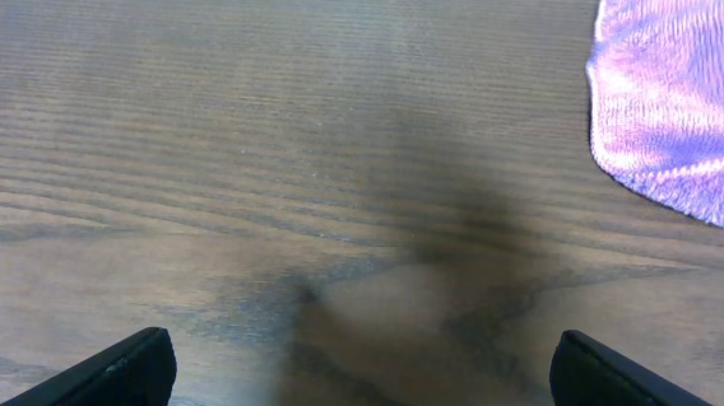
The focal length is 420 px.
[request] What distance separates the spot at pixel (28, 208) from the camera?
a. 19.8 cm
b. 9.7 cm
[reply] a
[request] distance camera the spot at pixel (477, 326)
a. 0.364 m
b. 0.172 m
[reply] b
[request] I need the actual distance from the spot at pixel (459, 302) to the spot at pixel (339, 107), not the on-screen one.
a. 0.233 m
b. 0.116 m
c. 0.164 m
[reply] b
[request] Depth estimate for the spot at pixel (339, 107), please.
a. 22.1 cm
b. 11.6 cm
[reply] a
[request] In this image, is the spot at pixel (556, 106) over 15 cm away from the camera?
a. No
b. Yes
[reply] b
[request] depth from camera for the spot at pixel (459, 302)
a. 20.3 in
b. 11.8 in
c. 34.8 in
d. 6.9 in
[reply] d
